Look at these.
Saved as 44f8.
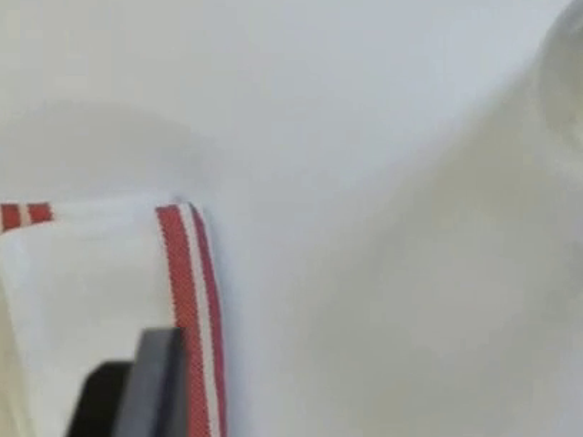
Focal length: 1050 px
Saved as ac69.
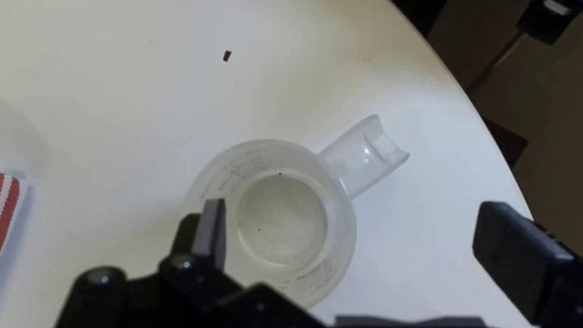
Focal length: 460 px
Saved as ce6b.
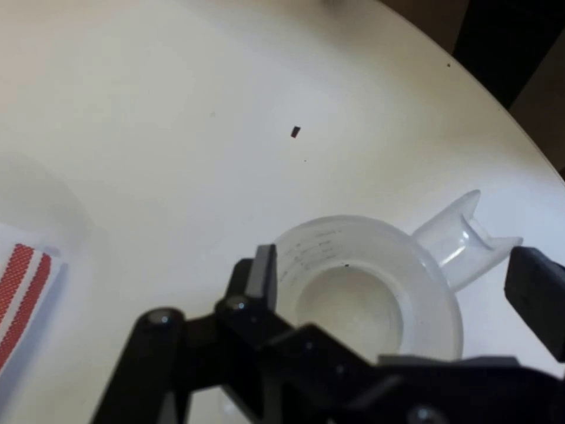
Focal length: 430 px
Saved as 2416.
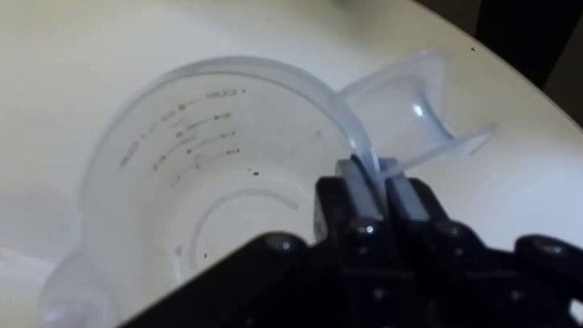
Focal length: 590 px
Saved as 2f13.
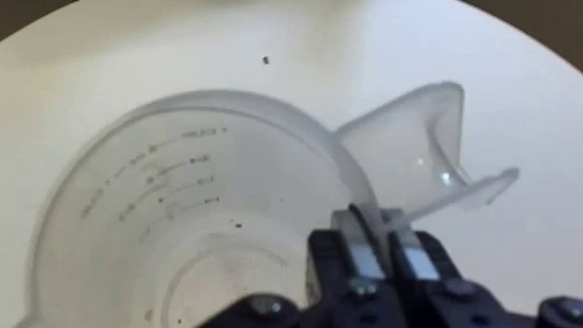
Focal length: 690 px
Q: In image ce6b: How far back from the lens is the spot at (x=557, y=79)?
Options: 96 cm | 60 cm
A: 96 cm
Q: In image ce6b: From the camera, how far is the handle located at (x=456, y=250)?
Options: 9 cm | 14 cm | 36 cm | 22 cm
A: 22 cm
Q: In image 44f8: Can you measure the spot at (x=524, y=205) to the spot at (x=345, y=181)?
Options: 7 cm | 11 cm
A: 7 cm
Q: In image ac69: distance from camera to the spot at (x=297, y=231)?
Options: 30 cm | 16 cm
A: 30 cm
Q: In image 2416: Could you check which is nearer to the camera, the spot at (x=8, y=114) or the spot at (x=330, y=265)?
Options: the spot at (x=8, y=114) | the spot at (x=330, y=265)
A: the spot at (x=330, y=265)
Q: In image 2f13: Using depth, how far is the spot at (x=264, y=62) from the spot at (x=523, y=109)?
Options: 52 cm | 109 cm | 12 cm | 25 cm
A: 25 cm
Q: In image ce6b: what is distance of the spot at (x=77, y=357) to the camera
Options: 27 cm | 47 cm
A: 27 cm
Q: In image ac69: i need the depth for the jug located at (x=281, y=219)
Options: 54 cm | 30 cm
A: 30 cm
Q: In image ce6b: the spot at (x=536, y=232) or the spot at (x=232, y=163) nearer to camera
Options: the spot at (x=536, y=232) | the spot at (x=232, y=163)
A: the spot at (x=536, y=232)
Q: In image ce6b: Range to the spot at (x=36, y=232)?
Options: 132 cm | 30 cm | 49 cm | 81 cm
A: 30 cm
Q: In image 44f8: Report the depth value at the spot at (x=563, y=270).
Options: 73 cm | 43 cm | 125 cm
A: 43 cm
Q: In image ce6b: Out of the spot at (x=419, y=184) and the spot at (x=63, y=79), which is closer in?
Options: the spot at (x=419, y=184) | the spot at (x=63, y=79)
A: the spot at (x=419, y=184)
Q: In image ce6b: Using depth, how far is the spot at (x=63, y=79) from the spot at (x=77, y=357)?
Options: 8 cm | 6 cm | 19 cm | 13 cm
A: 19 cm
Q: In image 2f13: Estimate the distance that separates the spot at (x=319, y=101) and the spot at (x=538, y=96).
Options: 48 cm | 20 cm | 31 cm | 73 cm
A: 20 cm
